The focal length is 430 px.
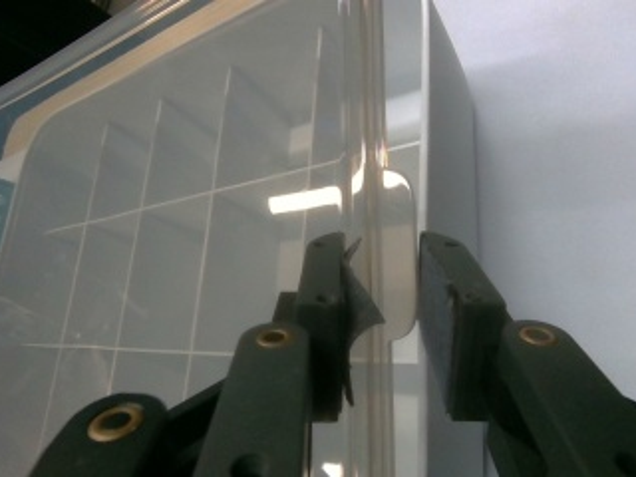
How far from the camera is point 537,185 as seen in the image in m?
0.176

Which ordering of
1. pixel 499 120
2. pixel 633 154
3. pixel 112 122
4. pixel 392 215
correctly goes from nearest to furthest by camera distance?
pixel 392 215 < pixel 633 154 < pixel 499 120 < pixel 112 122

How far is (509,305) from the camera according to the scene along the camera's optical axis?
0.173 metres

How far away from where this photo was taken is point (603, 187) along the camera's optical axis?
0.529ft

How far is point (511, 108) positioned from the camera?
0.625 feet

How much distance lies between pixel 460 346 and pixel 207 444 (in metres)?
0.045

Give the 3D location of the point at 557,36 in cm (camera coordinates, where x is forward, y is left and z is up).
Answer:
(18.5, -10.7, 9.0)

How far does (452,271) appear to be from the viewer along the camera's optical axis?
0.083 m

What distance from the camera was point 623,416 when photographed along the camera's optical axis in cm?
5.1

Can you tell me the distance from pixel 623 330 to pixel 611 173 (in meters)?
0.060

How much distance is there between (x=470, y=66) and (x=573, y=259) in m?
0.106

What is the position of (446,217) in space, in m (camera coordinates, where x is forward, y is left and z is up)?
(0.149, -0.045, 0.007)

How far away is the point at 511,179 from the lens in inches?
7.24

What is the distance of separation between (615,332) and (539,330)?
0.355ft

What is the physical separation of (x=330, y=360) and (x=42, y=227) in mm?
269

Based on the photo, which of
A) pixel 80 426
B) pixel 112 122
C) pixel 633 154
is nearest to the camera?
pixel 80 426

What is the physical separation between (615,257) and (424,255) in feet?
0.347

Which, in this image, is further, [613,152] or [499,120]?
[499,120]

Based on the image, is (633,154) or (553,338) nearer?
(553,338)

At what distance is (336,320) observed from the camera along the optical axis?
0.076 m

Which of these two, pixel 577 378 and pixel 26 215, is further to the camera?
pixel 26 215

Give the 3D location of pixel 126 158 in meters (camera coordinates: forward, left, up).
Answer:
(0.258, 0.111, 0.047)

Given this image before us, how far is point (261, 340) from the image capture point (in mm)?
70
